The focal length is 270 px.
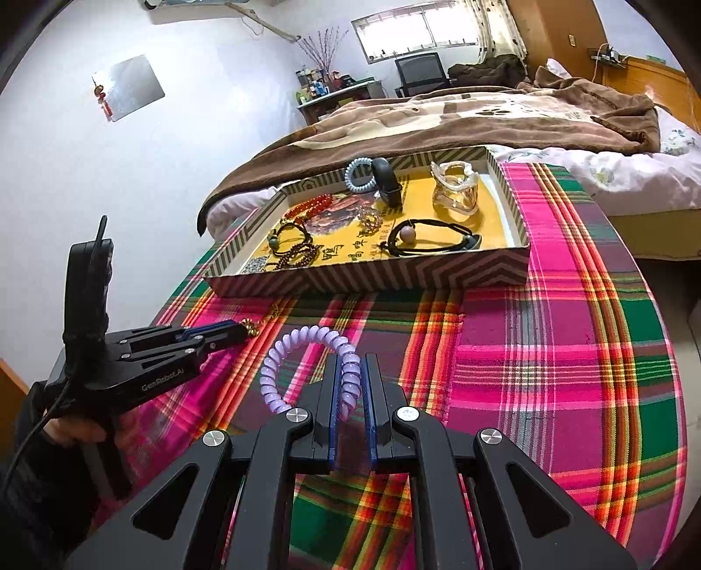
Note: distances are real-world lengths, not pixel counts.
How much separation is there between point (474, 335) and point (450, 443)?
10.2cm

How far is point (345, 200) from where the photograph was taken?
0.359 meters

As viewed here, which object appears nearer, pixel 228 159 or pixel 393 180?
pixel 393 180

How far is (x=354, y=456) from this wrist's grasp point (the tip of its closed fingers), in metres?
0.052

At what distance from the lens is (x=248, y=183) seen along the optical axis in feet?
2.383

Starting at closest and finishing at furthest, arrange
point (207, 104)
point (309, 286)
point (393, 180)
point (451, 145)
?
point (309, 286) → point (393, 180) → point (451, 145) → point (207, 104)

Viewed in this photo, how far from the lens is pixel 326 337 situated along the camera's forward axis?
0.133m

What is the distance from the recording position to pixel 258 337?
0.228 metres

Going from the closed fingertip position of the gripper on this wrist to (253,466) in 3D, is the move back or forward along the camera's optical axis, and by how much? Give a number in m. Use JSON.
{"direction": "back", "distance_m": 0.074}

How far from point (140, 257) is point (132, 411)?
1.226 metres

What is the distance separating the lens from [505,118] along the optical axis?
62.5cm

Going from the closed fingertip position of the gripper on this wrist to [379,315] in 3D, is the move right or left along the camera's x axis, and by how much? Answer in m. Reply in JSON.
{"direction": "right", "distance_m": 0.022}

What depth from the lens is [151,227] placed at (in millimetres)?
1110

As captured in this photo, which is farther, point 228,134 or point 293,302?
point 228,134

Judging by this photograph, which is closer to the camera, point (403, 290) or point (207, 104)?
point (403, 290)

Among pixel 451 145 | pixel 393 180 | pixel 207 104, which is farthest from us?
pixel 207 104

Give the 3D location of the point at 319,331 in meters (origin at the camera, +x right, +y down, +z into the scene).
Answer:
(-0.015, 0.019, 0.135)

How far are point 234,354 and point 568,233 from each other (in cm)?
32.3

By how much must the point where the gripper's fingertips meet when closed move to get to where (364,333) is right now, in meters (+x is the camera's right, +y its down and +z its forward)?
(0.010, -0.008, 0.062)

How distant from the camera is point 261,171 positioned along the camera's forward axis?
2.560ft

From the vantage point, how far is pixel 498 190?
0.805ft

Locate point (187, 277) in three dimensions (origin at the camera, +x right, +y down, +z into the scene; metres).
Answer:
(-0.271, -0.028, 0.398)

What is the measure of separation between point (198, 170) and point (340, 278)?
1.606 metres

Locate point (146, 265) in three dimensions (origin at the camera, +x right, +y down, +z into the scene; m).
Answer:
(-1.042, -0.149, 1.099)

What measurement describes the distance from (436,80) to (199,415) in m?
2.764

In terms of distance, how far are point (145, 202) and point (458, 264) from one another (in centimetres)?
151.4

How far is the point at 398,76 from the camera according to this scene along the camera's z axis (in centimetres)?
193.9
